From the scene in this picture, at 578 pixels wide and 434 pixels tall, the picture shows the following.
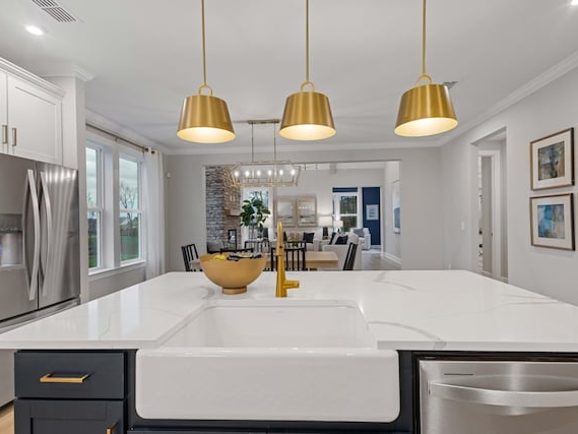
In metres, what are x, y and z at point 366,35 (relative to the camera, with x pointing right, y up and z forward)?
(0.56, 1.30, 2.54)

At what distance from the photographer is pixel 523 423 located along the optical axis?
2.91 feet

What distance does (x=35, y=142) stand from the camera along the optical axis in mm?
2696

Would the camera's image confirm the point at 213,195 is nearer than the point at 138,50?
No

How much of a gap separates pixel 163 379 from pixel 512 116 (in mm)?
4362

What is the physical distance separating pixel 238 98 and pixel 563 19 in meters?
2.84

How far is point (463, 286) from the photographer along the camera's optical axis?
1.69 meters

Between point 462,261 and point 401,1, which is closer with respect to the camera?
point 401,1

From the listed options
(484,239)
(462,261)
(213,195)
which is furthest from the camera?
(213,195)

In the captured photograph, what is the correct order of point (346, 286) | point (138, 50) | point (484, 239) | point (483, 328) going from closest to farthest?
1. point (483, 328)
2. point (346, 286)
3. point (138, 50)
4. point (484, 239)

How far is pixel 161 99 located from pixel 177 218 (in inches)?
115

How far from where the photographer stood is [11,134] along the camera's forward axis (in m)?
2.50

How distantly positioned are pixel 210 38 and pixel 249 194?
9452mm

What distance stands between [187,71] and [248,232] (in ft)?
24.4

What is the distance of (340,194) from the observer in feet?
41.3

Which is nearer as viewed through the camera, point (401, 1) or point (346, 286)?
point (346, 286)

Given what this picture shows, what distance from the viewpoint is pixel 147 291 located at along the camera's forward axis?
1.68 metres

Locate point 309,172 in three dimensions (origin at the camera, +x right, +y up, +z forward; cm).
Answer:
(69, 150, 1194)

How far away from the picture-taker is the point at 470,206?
495cm

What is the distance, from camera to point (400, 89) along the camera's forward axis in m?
3.64

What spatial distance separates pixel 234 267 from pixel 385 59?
2342 mm

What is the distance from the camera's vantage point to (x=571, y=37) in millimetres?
2599

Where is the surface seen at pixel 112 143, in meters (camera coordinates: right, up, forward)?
(-2.27, 0.94, 4.64)
